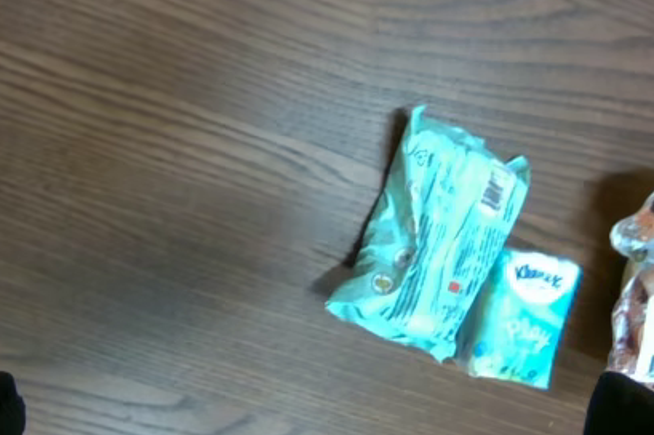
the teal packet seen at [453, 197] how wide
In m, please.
Just about 0.068 m.

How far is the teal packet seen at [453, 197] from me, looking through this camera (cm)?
It's roughly 27.4 cm from the lens.

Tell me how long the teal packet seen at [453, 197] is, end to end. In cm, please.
Best guess, 12.0 cm.

